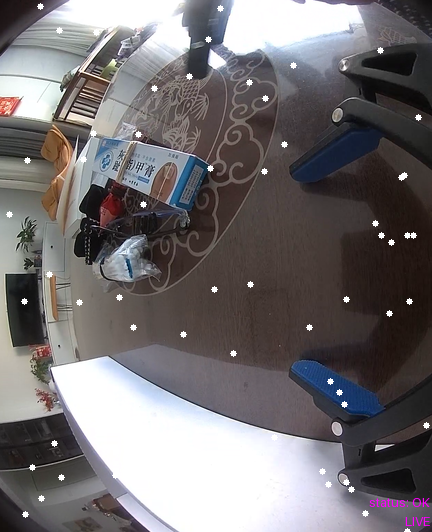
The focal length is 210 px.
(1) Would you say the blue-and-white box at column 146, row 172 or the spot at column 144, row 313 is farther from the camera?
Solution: spot at column 144, row 313
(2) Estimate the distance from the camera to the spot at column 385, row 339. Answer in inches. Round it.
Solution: 3
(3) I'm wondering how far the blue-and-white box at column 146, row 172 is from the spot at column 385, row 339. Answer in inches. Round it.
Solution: 8
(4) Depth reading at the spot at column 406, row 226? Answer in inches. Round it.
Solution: 3
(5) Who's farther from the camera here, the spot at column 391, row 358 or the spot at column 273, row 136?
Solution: spot at column 273, row 136
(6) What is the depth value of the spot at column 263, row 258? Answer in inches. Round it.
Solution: 5
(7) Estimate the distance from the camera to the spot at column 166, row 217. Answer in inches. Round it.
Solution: 7
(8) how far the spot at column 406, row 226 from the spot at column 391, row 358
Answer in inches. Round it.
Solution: 3
